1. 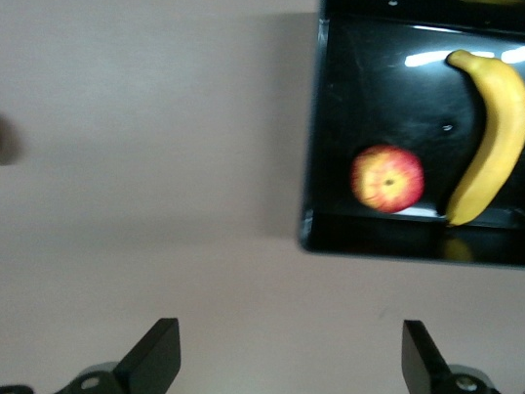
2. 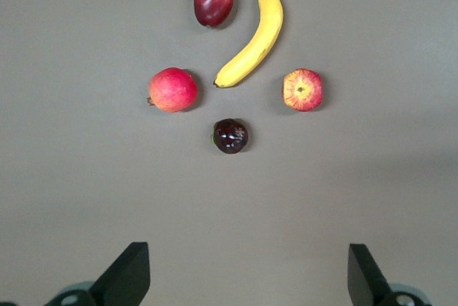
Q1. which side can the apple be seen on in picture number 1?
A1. Right

